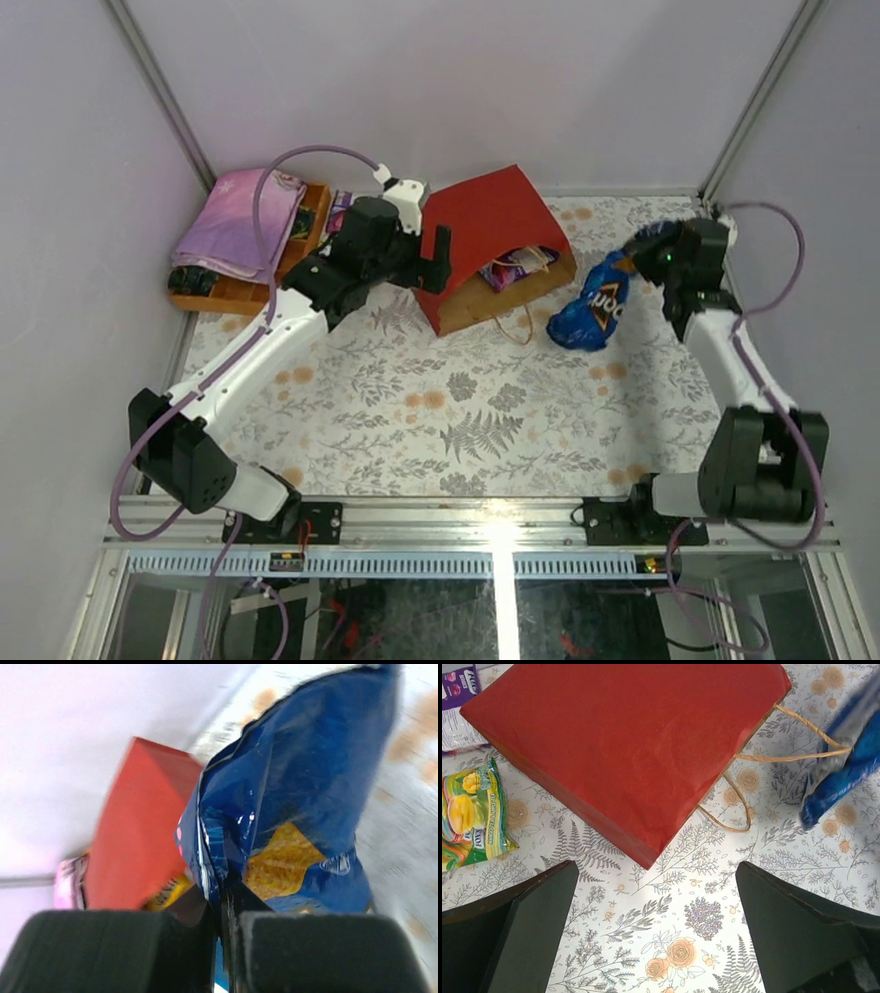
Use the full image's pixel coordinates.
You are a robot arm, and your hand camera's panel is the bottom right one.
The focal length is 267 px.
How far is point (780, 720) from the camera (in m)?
0.468
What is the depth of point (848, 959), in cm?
6.2
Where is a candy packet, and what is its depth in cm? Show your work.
Location: (469, 817)
Edges: (458, 772), (480, 861)
Apparent span = sqrt((480 - 458)^2 + (861 - 772)^2) = 92 px
Real span ≈ 12.4 cm
Distance from the camera = focal length * real span / apparent span = 267 * 12.4 / 92 = 36.0 cm
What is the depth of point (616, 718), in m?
0.257
